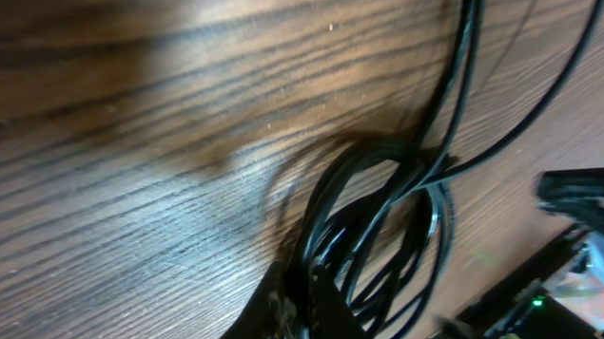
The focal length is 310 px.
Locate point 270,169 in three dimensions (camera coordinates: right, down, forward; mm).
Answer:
(-12, 0, 117)

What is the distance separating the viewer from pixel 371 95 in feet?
0.406

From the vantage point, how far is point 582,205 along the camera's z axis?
13.9 centimetres

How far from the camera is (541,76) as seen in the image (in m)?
0.184

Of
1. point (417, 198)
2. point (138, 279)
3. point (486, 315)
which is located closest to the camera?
point (138, 279)

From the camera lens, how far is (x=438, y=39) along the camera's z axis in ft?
0.415

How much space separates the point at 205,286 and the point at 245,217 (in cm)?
3.6

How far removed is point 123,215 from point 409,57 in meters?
0.119

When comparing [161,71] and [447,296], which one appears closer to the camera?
[161,71]

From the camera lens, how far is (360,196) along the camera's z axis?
14.9 centimetres

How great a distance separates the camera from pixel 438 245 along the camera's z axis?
21.5 cm

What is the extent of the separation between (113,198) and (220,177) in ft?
0.107

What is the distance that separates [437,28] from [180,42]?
9.9 centimetres

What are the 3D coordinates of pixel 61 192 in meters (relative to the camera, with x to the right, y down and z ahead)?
(-0.066, 0.006, 0.085)

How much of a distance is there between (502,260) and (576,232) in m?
0.168

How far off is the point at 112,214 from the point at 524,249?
16.52 inches

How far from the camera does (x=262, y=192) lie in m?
0.120

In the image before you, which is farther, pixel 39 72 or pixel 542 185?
pixel 542 185

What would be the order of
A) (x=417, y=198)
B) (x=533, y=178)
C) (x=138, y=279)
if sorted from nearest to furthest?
(x=138, y=279)
(x=417, y=198)
(x=533, y=178)

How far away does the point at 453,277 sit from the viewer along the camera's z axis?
280 millimetres

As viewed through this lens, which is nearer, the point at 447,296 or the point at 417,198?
the point at 417,198

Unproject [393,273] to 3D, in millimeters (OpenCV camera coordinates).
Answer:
(54, 62, 183)

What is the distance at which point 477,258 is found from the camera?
288 mm
